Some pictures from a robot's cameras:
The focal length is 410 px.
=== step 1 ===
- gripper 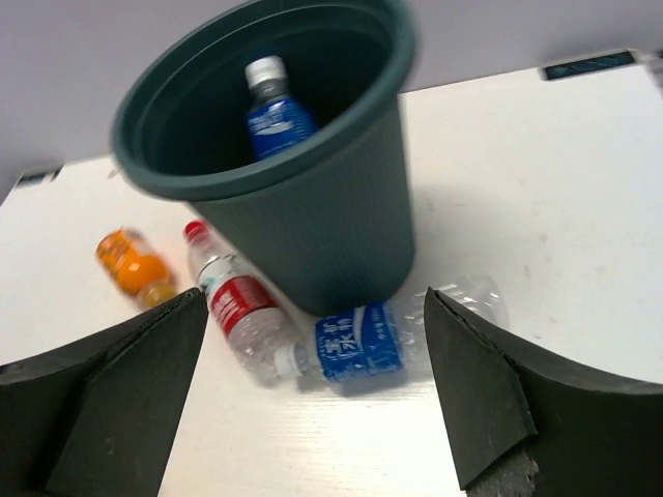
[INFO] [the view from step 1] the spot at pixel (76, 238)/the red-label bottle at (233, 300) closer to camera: red-label bottle at (233, 300)
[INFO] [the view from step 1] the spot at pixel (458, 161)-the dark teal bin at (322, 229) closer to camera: dark teal bin at (322, 229)
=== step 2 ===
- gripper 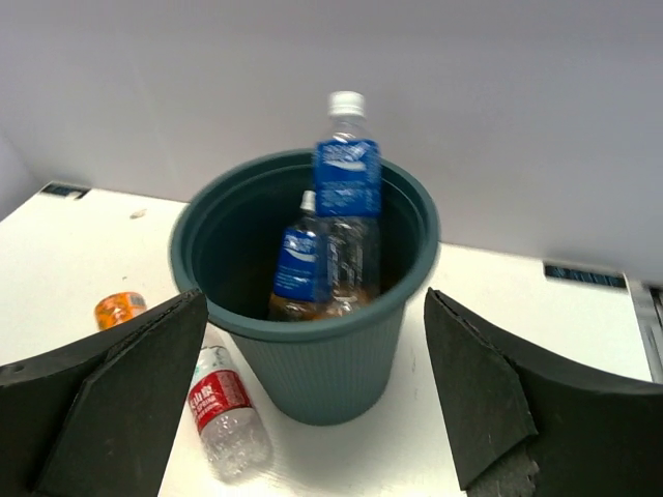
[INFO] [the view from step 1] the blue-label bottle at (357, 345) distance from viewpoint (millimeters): 346
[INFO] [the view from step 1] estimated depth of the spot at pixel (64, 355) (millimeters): 85
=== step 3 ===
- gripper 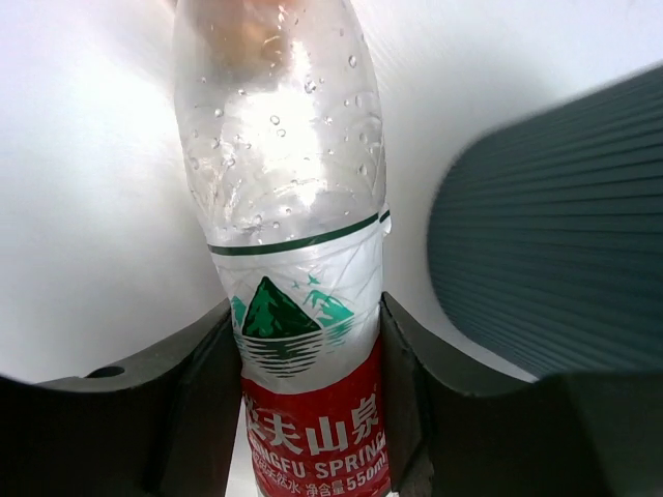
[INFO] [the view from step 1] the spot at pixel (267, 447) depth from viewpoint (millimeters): 380
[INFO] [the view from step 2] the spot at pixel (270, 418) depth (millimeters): 479
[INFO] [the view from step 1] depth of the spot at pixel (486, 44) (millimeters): 545
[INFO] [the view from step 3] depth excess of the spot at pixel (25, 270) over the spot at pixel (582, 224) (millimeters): 32
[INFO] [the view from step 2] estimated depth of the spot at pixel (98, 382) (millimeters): 82
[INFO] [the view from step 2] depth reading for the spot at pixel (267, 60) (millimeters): 533
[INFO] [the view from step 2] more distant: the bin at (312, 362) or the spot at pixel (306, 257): spot at pixel (306, 257)
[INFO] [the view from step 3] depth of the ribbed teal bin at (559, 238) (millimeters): 166
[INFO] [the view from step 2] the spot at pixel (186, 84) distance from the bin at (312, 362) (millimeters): 477
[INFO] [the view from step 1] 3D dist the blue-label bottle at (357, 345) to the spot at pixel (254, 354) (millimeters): 108
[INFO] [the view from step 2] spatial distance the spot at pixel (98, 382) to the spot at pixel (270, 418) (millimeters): 432
